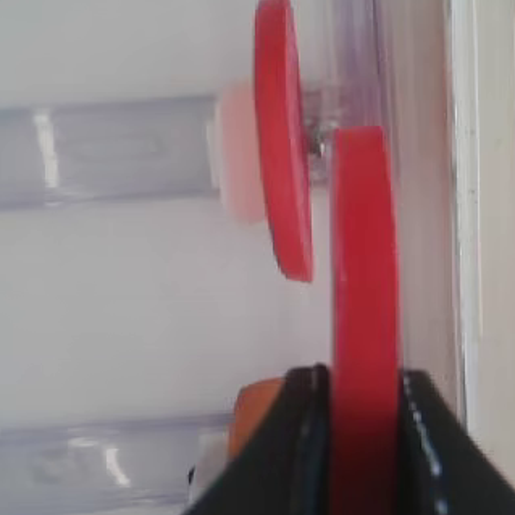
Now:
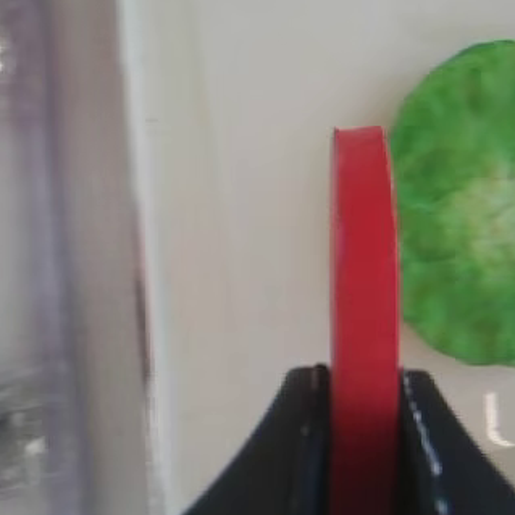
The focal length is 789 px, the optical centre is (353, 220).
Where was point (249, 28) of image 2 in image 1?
out of view
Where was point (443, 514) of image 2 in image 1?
on the gripper
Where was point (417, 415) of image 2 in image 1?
on the gripper
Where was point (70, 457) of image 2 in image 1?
hidden
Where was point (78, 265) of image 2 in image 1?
[402, 321]
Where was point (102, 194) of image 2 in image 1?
[426, 260]
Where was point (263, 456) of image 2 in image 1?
on the gripper
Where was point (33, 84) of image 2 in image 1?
hidden
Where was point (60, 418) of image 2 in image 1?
hidden
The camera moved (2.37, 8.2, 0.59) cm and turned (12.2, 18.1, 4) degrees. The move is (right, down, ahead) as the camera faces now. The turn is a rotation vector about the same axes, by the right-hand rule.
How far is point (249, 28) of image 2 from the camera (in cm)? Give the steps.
Match in image 1: out of view, so can't triangulate
Depth by eye ~ 27.4 cm
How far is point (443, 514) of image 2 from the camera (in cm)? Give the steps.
Match in image 1: it moves with the camera, so can't triangulate
Depth by eye ~ 7.8 cm
